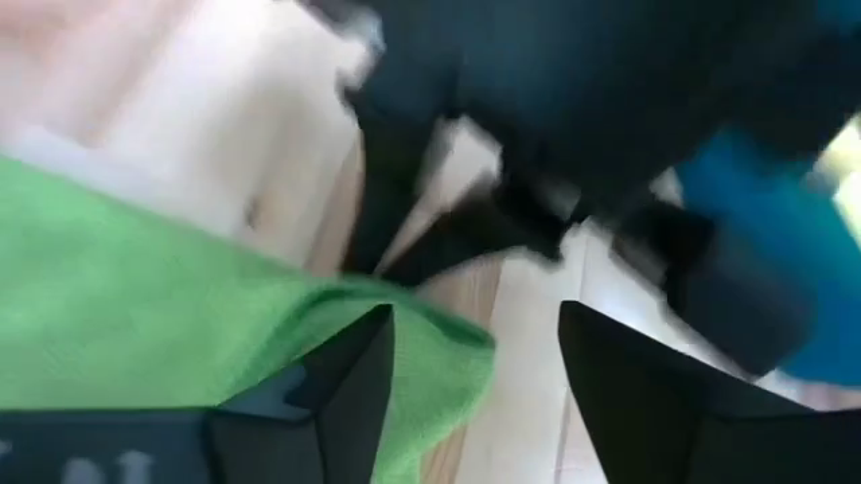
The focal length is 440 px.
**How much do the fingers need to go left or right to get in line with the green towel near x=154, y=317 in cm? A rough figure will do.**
Left: 9 centimetres

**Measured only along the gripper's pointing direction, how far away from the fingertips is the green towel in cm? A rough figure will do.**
2 centimetres

